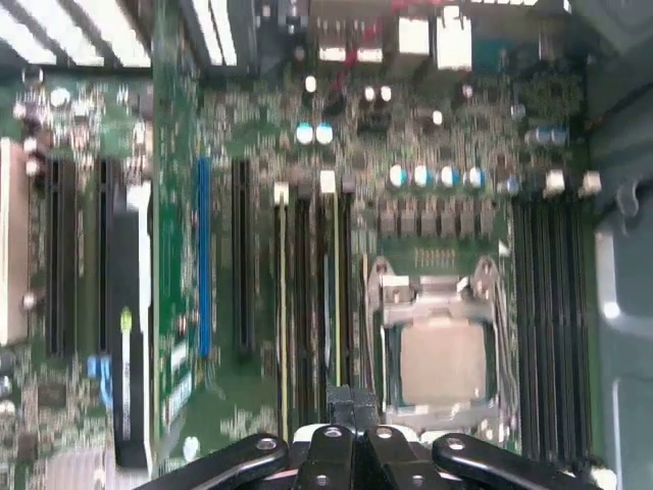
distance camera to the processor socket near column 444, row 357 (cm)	20
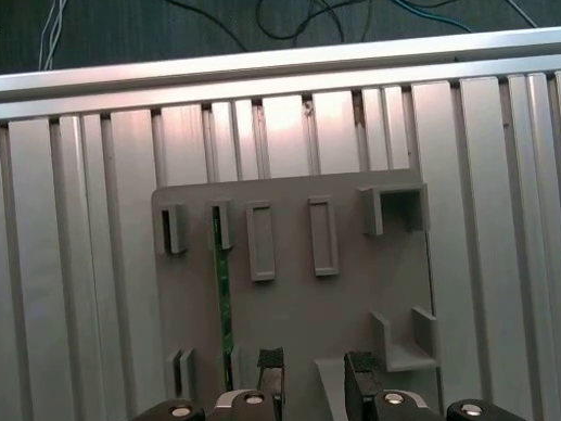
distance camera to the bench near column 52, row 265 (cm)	33
